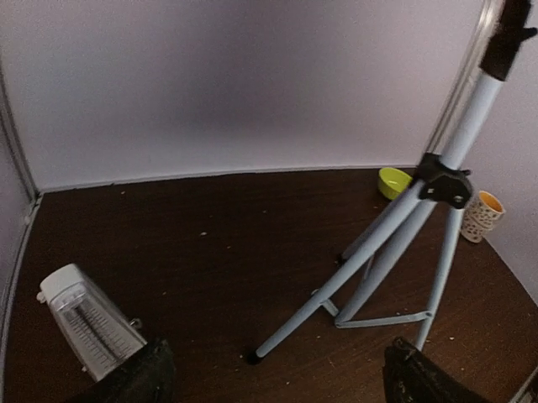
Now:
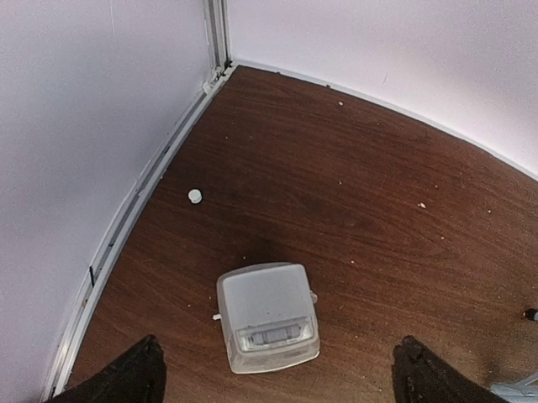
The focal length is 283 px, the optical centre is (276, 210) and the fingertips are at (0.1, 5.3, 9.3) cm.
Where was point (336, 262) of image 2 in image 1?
[153, 298]
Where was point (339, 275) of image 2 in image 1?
[158, 306]
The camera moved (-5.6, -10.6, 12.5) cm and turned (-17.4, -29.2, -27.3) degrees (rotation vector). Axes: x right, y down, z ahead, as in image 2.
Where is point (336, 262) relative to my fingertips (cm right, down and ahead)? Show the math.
Same point in image 1: (153, 298)
Lens distortion: significant, but it mostly cancels in the depth
Without the rotation = (153, 298) rotated by (17.4, 29.2, 27.3) degrees = (298, 181)
Shift in y = 181 - 262 = -81 px
Pixels from centre = 181 - 210 = -29 px
Depth = (focal length * move down - pixels from centre * move ahead) / shift = (283 * (-10.6) - (-29) * 12.5) / (-81) = (-2999.8 - (-362.5)) / (-81) = -2637.3 / (-81) = 32.6 cm
Right of the camera: about 7.1 cm
Down from the camera: about 6.2 cm
From the fingertips = (right, down, depth) - fingertips = (7.1, 6.2, 32.6) - (0.1, 5.3, 9.3) = (7.0, 0.9, 23.3) cm
Is that point where the fingertips would close? no
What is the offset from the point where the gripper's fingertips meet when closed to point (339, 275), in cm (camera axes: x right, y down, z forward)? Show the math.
Same point in image 1: (158, 306)
Lens distortion: significant, but it mostly cancels in the depth
Without the rotation = (158, 306) rotated by (17.4, 29.2, 27.3) degrees = (298, 189)
Shift in y = 189 - 275 = -86 px
Pixels from centre = 189 - 210 = -21 px
Depth = (focal length * move down - pixels from centre * move ahead) / shift = (283 * (-10.6) - (-21) * 12.5) / (-86) = (-2999.8 - (-262.5)) / (-86) = -2737.3 / (-86) = 31.8 cm
Right of the camera: about 7.3 cm
Down from the camera: about 7.7 cm
From the fingertips = (right, down, depth) - fingertips = (7.3, 7.7, 31.8) - (0.1, 5.3, 9.3) = (7.2, 2.4, 22.5) cm
Is that point where the fingertips would close? no
